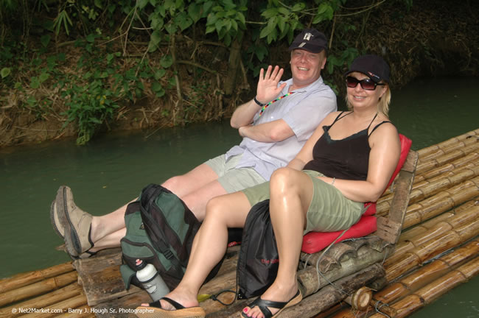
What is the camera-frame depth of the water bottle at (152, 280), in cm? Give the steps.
Edges: (136, 259), (162, 297)
True size parallel to the image plane ≈ 23.7 cm
Size in pixels = √((162 − 136)² + (297 − 259)²) = 46 px
Focal length ≈ 420 px
Depth = focal length × true size / size in pixels = 420 × 23.7 / 46 = 216.4 cm
